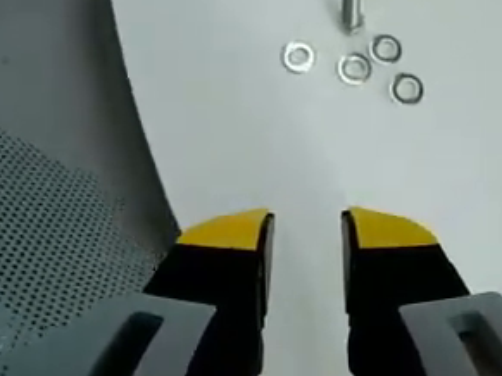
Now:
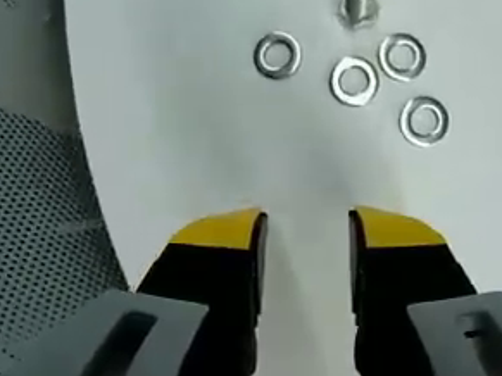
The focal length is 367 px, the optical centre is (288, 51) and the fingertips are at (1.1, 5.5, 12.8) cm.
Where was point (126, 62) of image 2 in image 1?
[177, 72]
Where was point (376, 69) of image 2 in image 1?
[368, 59]
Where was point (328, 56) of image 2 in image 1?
[333, 54]
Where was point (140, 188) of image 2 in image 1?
[193, 161]
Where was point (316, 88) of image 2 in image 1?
[326, 76]
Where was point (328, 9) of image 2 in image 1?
[330, 22]
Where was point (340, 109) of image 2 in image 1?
[344, 88]
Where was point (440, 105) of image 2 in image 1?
[416, 79]
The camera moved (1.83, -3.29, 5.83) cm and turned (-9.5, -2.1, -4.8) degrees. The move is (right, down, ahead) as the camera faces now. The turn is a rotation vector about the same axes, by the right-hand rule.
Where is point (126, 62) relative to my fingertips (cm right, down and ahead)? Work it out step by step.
Match in image 1: (177, 72)
Lens distortion: too large to triangulate
Depth ≈ 16.4 cm
Right of the camera ≈ -7.7 cm
Down from the camera ≈ 0.5 cm
From the fingertips = (right, down, depth) - fingertips = (-7.7, 0.5, 16.4) - (1.1, 5.5, 12.8) = (-8.8, -5.0, 3.6) cm
Would closing now pinch that exact spot? no
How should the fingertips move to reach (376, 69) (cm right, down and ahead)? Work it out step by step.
Match in image 1: (368, 59)
Lens distortion: small
Corrected for the turn = (368, 59) rotated by (9.5, 2.1, 4.8) degrees = (385, 5)
Parallax in y = 5 - 69 = -64 px
Pixels from centre = 5 - 51 = -46 px
Depth = (focal length · move down - pixels from centre · move ahead) / parallax = (367 · (-3.29) - (-46) · 5.83) / (-64) = (-1207.43 - (-268.18)) / (-64) = -939.25 / (-64) = 14.7 cm
Right of the camera = (x - centre x) · depth / focal length = (376 - 288) · 14.7 / 367 = 3.5 cm
Down from the camera = (y - centre y) · depth / focal length = (69 - 51) · 14.7 / 367 = 0.7 cm
From the fingertips = (right, down, depth) - fingertips = (3.5, 0.7, 14.7) - (1.1, 5.5, 12.8) = (2.4, -4.8, 1.9) cm
Would closing now pinch that exact spot? no
